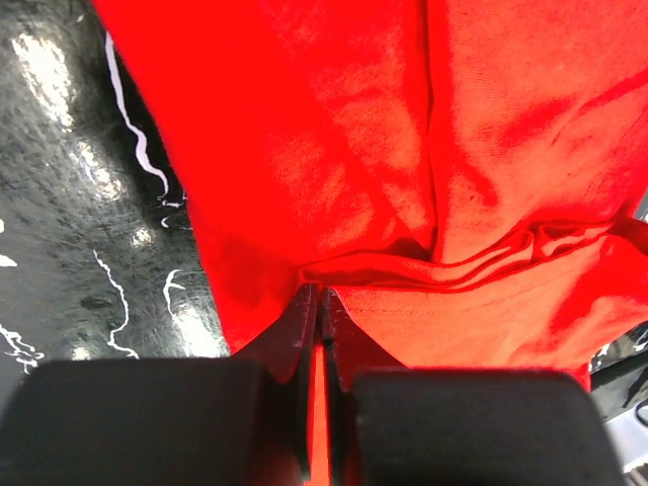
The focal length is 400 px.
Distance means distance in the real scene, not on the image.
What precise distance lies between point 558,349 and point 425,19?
218 millimetres

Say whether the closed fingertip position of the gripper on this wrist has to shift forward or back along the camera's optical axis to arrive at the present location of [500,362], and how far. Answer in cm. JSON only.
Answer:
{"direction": "forward", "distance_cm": 7.8}

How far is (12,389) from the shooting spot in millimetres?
33

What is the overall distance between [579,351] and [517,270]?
0.423 feet

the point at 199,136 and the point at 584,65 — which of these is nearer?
the point at 199,136

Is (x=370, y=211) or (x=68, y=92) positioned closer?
(x=68, y=92)

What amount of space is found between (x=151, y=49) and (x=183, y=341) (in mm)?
108

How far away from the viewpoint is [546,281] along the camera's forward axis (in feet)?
0.63

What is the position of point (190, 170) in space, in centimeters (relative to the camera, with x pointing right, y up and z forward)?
(-3.9, 2.2, 11.3)

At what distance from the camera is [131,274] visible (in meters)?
0.13

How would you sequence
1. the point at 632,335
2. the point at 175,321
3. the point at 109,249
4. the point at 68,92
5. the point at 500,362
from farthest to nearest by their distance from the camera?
the point at 632,335 → the point at 500,362 → the point at 175,321 → the point at 109,249 → the point at 68,92

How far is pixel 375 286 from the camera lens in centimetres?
15.2

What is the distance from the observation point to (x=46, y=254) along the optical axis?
0.12 metres

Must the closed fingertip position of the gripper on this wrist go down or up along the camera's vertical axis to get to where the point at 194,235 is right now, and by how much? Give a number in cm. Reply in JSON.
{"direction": "up", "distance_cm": 2.3}

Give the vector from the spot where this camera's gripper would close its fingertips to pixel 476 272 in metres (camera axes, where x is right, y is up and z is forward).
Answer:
(0.065, 0.008, 0.015)

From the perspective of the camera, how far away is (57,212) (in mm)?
111

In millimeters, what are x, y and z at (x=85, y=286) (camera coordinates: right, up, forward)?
(-78, -13, 127)

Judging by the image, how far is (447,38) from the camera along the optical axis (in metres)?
0.11

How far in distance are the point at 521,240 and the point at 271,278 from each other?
109 mm

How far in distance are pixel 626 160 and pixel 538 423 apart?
191 millimetres

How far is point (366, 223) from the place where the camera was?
14.1 centimetres

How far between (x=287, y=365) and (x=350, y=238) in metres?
0.07

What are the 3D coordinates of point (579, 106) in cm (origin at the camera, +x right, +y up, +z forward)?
(9.2, 5.0, 14.1)

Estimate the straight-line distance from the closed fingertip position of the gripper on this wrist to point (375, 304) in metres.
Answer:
0.02

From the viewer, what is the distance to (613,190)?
182mm

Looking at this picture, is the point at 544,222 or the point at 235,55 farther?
the point at 544,222

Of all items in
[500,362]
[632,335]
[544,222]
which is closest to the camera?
[544,222]
